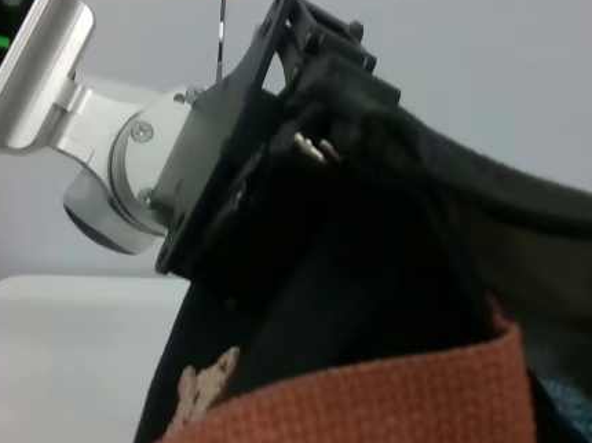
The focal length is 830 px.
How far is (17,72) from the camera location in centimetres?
30.3

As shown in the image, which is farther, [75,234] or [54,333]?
[75,234]

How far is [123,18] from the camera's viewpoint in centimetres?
74.7

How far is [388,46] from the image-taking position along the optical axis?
2.591 ft

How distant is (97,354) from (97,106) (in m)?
0.378

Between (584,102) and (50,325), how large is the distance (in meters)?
0.552

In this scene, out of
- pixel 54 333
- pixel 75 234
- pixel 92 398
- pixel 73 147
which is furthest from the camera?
pixel 75 234

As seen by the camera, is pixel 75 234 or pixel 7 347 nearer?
pixel 7 347

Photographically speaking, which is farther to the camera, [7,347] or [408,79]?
[408,79]

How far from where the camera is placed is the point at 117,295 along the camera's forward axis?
2.533 feet

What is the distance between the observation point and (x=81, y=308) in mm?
740

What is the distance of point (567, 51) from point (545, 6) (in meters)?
0.052

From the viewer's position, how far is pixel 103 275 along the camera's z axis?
0.818 m

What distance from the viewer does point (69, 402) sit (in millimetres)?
602

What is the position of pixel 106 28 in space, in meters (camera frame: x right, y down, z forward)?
(-0.166, -0.171, 0.747)

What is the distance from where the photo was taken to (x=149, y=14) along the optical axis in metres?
0.749

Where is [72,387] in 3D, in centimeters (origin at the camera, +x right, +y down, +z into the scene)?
(-16.0, 11.9, 61.9)

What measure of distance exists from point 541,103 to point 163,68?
375 mm

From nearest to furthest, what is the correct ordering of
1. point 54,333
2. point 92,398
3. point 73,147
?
point 73,147 < point 92,398 < point 54,333

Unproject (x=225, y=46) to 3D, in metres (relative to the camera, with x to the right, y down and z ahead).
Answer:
(-0.065, -0.161, 0.769)

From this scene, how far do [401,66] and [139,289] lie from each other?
1.070 ft

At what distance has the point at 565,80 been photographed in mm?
826

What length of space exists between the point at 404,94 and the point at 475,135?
0.089 m
